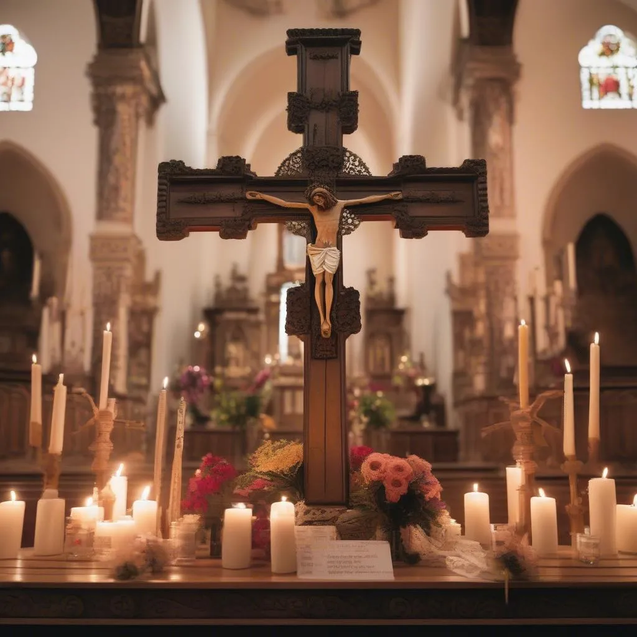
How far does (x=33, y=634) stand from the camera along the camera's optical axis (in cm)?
237

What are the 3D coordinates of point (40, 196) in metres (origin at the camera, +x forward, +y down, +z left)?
(11.99, -1.95, 4.46)

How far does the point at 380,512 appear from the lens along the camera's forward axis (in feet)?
9.49

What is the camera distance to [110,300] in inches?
430

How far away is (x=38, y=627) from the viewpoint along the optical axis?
2.36 meters

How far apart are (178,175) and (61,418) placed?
4.04 ft

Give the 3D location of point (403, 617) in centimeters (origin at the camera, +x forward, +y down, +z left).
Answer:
(233, 93, -26)

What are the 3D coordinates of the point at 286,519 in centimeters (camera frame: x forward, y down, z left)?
(261, 70, 11)

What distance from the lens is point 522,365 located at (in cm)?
322

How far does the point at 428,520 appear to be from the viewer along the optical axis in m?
2.92

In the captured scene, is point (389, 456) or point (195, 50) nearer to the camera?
point (389, 456)

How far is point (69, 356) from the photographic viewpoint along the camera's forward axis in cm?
1054

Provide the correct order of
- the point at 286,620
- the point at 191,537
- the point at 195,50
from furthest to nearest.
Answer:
1. the point at 195,50
2. the point at 191,537
3. the point at 286,620

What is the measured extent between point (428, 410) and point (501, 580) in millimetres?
9848

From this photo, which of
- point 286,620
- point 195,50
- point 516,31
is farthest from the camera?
point 195,50

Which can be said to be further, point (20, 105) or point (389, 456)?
point (20, 105)

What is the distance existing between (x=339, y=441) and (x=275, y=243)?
15.8 metres

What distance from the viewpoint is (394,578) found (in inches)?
94.7

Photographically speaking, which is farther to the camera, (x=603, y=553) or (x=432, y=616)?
(x=603, y=553)

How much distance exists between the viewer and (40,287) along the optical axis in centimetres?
1184

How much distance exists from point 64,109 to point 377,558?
10.5 meters

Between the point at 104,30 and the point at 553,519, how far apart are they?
34.9ft

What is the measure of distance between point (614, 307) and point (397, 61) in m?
7.96
